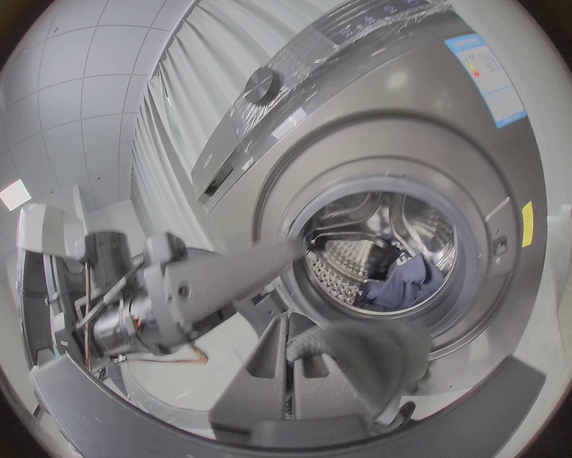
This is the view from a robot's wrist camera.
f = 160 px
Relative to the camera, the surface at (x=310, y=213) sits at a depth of 0.23 metres.
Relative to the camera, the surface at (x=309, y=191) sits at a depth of 0.23 metres.
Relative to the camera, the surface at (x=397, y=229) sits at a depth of 0.42 metres.
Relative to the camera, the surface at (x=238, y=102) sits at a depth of 0.22 metres.
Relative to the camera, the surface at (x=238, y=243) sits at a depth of 0.36 metres.
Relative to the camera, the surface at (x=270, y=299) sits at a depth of 0.31 metres.
